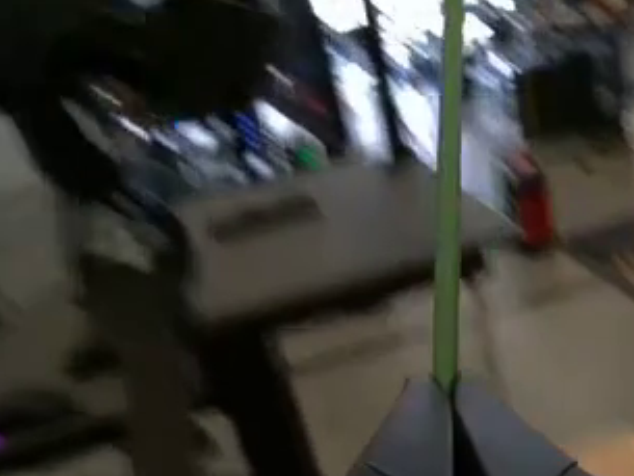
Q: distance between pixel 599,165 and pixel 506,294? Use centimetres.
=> 155.3 cm
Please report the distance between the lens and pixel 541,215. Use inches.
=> 118.3 in
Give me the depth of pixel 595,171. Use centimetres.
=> 378.3 cm
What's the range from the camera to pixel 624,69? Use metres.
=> 4.189 m
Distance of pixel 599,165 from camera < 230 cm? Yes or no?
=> No
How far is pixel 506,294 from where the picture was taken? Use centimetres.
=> 273.1 cm
